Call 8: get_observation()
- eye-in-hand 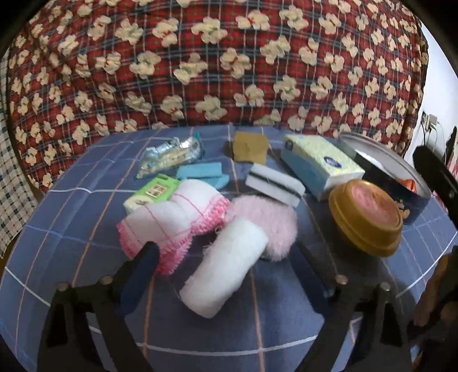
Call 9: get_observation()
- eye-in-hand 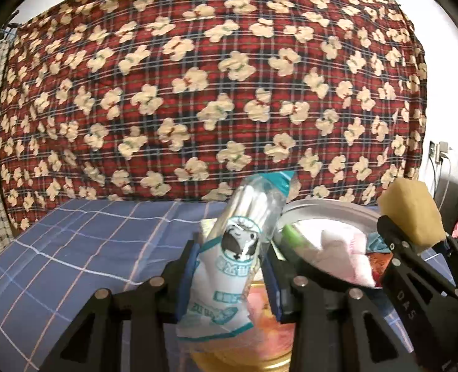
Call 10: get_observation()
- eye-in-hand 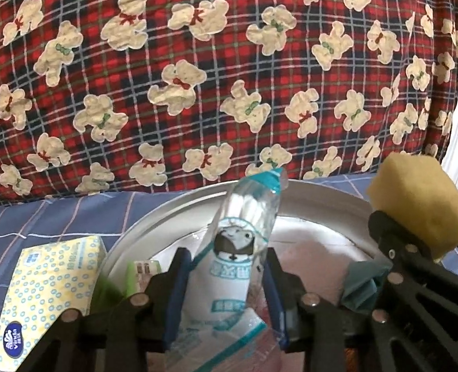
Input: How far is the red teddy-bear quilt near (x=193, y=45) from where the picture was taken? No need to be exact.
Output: ~255 mm
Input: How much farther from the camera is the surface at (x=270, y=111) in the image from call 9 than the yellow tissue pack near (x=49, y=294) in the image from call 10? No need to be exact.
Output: 278 mm
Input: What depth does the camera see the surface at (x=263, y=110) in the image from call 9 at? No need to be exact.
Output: ~396 mm
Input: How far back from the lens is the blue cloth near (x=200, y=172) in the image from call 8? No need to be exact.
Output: ~235 mm
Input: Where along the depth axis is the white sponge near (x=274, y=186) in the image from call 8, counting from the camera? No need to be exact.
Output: ~175 mm
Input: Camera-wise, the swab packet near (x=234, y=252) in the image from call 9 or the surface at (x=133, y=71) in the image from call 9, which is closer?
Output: the swab packet near (x=234, y=252) in the image from call 9
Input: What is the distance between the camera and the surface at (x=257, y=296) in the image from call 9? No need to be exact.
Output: ~153 mm
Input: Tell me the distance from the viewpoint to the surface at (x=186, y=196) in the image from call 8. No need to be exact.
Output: ~157 mm
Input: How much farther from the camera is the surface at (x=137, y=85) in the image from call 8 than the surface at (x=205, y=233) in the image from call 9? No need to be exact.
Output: 64 mm
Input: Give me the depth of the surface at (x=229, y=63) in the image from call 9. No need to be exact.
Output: ~350 mm
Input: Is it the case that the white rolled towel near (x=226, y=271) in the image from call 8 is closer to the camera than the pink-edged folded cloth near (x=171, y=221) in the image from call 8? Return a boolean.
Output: true
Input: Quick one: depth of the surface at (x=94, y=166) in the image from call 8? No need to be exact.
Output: ~277 mm
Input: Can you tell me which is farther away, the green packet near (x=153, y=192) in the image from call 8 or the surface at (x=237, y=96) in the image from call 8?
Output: the surface at (x=237, y=96) in the image from call 8
